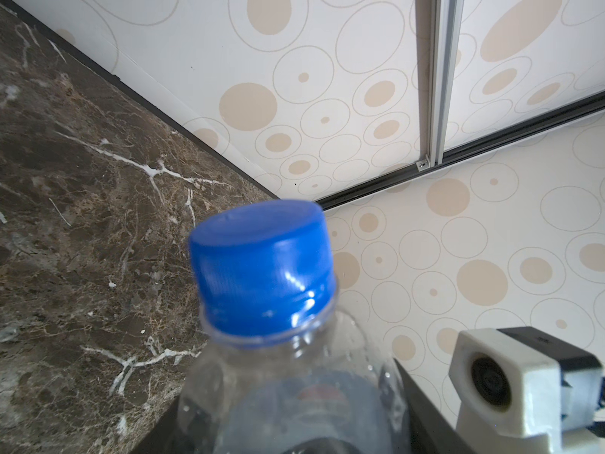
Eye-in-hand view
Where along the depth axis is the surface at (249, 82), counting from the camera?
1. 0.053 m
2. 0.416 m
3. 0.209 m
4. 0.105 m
2. 0.416 m
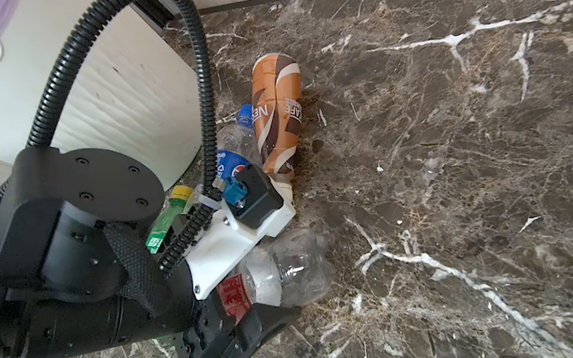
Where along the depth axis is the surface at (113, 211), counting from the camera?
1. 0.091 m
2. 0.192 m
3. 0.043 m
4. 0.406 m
2. 0.192 m
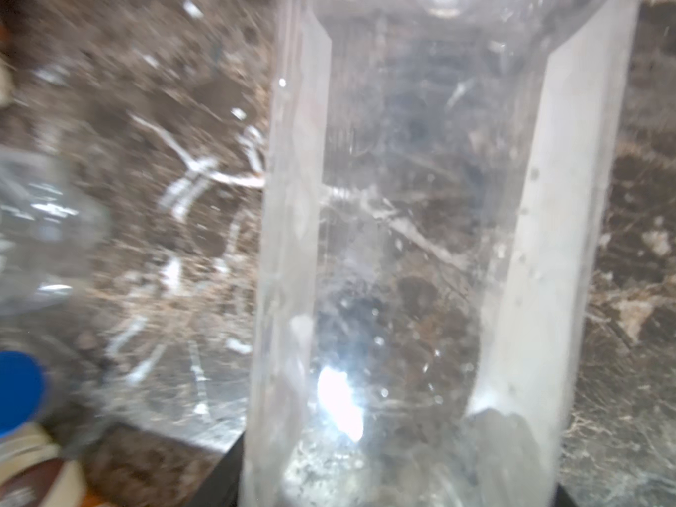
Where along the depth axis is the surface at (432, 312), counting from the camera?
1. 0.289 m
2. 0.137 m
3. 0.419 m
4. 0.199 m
2. 0.137 m
